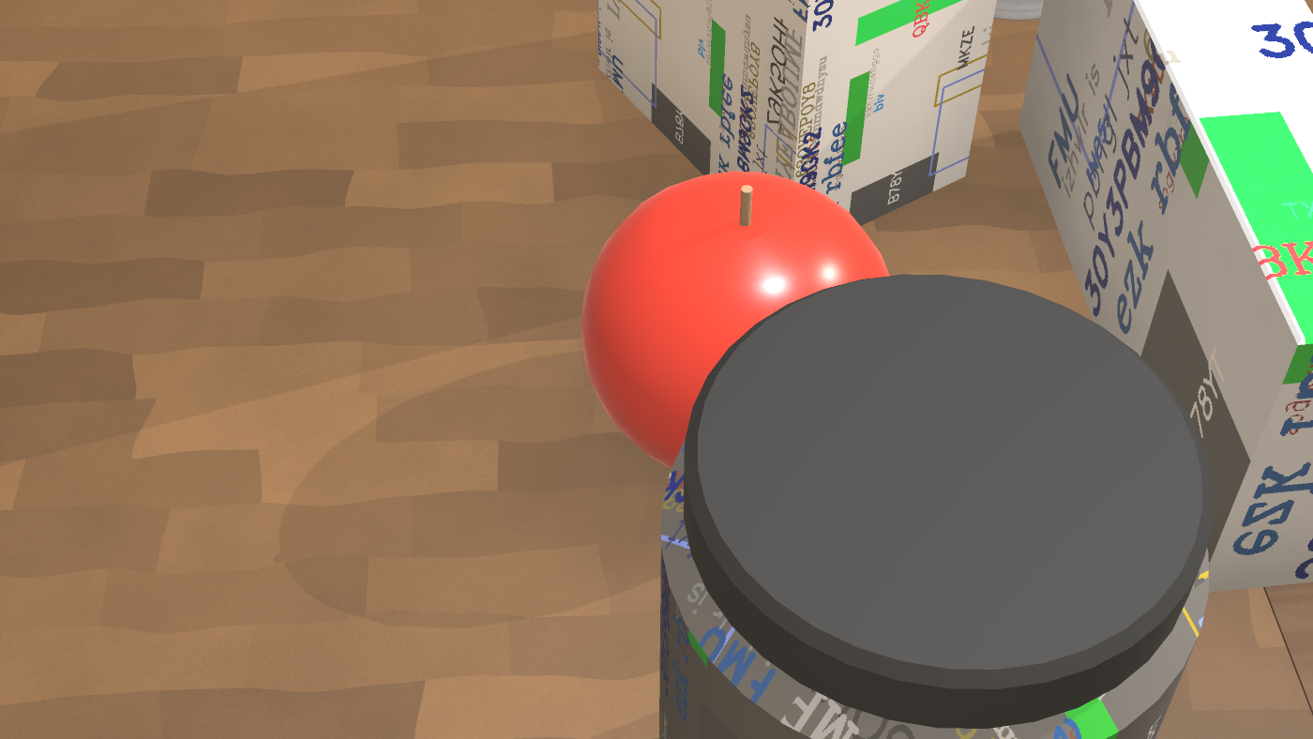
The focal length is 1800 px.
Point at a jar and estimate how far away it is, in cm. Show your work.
Pixel: (930, 525)
Endpoints: (662, 506), (1212, 506)
Size in the image = 1212 - 662 = 550 px
True size ~ 8.7 cm
Distance from the camera = focal length * true size / size in the image = 1800 * 8.7 / 550 = 28.5 cm
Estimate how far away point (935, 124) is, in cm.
48.4
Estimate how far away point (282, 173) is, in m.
0.510
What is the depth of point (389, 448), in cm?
44.4
